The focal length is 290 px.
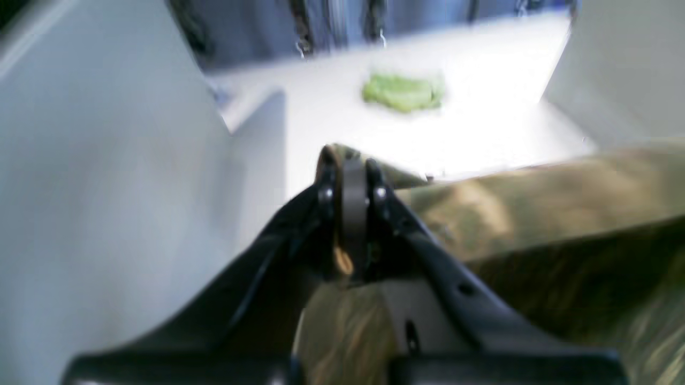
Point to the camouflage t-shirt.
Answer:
[534,213]

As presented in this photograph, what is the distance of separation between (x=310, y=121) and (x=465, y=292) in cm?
85.6

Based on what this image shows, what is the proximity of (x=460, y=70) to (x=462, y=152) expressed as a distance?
0.397 meters

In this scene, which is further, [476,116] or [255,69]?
[255,69]

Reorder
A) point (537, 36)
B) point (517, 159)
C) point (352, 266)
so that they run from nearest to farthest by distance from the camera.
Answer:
point (352, 266), point (517, 159), point (537, 36)

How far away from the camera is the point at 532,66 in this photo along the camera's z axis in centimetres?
90.0

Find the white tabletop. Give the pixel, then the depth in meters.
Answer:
(481, 128), 0.745 meters

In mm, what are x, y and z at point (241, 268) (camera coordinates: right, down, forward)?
(-25, 17, 68)

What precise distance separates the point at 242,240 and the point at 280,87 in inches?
25.01

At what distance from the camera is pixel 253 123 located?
912mm

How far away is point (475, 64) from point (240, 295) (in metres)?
1.091

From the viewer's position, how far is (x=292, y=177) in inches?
28.59

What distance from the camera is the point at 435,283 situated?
65 mm

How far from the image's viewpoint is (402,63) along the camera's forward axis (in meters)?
1.026

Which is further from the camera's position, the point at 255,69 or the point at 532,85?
the point at 255,69

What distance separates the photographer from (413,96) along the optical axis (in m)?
0.859

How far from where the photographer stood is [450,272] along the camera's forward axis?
6.8cm

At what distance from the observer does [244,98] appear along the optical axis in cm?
102.3

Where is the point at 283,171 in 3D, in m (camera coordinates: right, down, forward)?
(-0.166, -0.062, 0.746)
